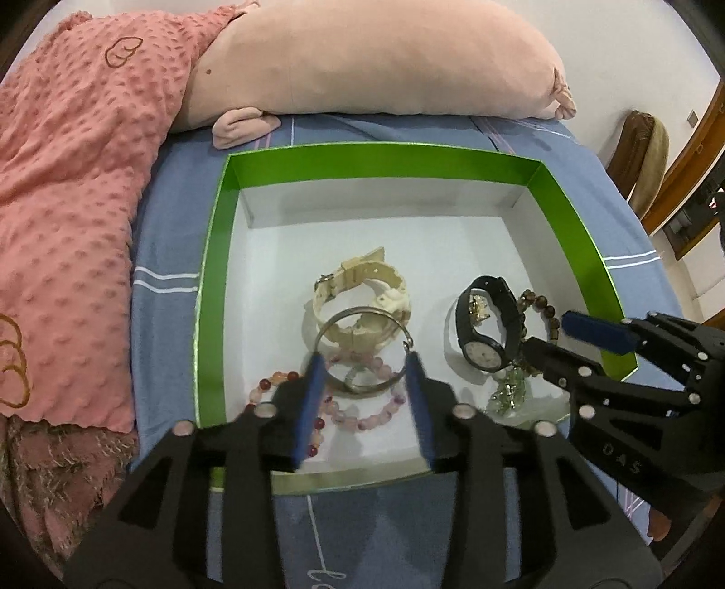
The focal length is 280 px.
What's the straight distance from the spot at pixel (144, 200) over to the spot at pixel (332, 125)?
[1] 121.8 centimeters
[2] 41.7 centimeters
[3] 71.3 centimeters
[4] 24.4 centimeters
4
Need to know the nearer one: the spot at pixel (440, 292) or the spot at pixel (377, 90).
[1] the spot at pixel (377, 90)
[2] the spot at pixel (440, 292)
2
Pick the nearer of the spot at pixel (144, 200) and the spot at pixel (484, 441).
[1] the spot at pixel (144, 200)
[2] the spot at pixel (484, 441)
2
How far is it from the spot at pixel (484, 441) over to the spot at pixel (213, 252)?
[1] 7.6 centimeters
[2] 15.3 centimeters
2
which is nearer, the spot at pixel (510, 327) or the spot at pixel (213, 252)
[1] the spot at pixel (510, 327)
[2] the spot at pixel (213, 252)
2
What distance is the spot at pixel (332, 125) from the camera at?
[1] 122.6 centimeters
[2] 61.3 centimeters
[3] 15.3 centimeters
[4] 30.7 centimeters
4
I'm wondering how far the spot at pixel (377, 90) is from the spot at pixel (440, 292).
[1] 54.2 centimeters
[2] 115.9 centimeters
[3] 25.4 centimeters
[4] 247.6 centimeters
3
